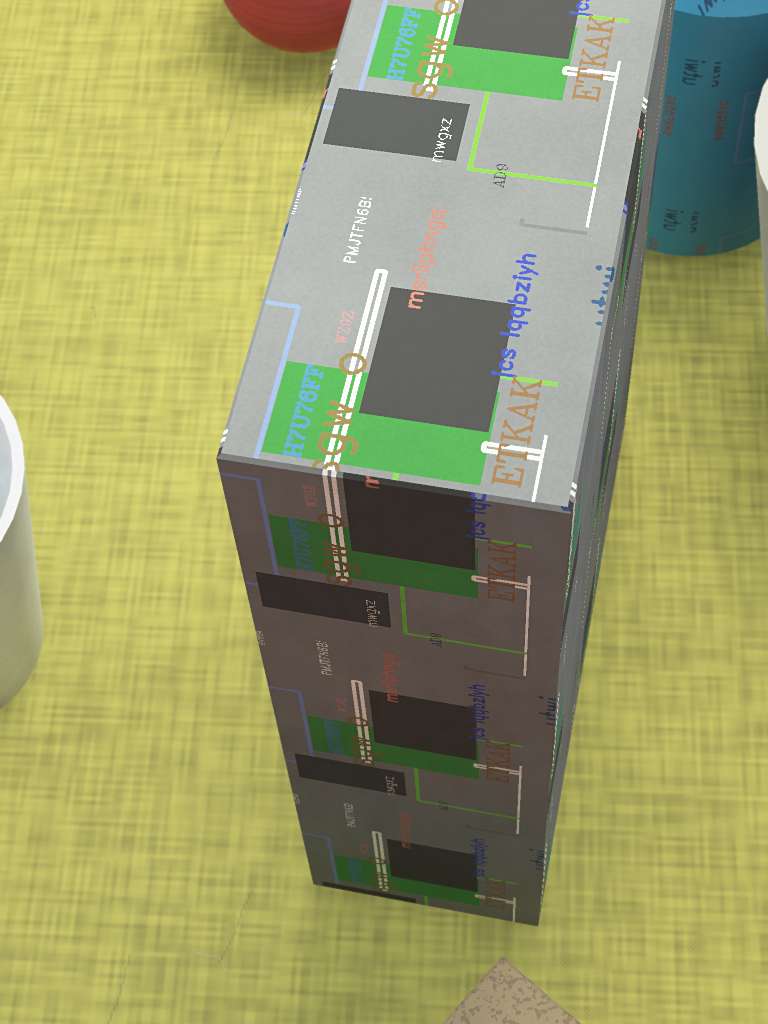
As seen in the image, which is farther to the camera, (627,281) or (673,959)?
(673,959)

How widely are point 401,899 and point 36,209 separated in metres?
0.28

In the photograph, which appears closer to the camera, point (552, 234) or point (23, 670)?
point (552, 234)

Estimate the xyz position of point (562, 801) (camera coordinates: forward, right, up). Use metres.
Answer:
(0.539, 0.051, -0.082)

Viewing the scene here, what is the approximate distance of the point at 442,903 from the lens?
1.708ft

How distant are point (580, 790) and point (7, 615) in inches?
6.62

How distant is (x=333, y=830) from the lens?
488 millimetres

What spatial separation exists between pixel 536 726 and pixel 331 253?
0.376ft

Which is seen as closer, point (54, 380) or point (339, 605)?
point (339, 605)

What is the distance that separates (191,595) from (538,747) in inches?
7.43

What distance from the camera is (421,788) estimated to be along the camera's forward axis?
1.479 ft

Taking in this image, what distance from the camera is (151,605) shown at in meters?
0.58

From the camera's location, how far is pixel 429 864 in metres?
0.49

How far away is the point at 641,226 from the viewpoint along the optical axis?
1.503 feet

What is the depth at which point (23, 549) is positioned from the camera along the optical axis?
51.1 centimetres

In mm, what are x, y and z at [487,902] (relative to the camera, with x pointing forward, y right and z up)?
(512, 28, -105)

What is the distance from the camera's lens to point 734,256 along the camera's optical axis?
24.95 inches
